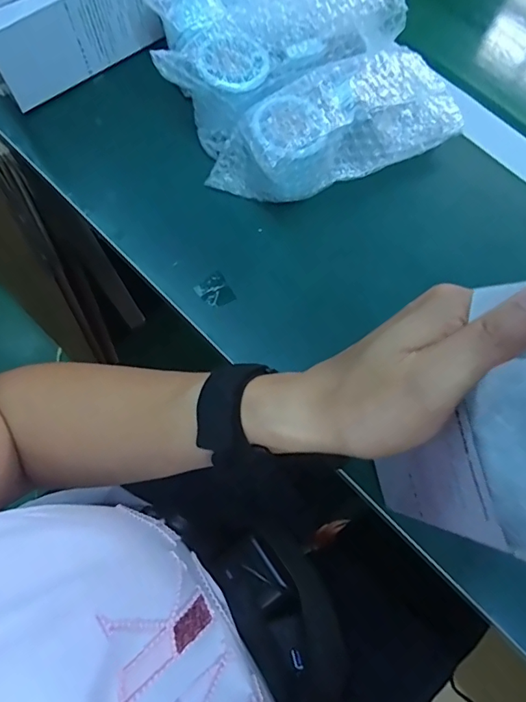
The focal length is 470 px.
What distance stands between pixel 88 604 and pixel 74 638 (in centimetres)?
1.2

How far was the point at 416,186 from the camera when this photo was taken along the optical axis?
405mm

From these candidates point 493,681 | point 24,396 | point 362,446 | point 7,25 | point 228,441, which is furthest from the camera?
point 493,681

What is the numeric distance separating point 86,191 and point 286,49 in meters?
0.201

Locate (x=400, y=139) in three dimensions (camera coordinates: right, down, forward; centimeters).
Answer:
(11.4, -17.6, 39.3)

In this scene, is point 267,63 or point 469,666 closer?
point 267,63

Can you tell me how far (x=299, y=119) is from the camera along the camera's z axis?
13.64 inches

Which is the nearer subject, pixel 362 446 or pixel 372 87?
pixel 362 446

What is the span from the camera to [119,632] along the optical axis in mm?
173

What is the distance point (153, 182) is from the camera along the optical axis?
416mm

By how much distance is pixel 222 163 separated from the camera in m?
0.387

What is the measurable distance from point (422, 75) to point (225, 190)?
19.4cm

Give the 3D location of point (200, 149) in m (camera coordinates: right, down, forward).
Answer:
(-0.055, -0.177, 0.416)

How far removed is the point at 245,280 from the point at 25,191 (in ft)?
0.863

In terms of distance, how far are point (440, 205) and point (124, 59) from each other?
1.045 ft

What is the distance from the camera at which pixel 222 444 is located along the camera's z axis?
235 millimetres

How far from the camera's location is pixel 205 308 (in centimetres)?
37.5

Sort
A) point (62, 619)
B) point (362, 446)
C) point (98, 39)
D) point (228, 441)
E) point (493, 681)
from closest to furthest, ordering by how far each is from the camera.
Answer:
1. point (62, 619)
2. point (362, 446)
3. point (228, 441)
4. point (98, 39)
5. point (493, 681)

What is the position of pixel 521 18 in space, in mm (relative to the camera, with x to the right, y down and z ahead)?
(336, -432, 614)

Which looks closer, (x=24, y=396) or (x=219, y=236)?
(x=24, y=396)

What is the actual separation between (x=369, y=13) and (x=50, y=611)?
1.494ft

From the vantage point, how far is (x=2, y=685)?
144 mm

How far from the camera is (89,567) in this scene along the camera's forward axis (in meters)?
0.186
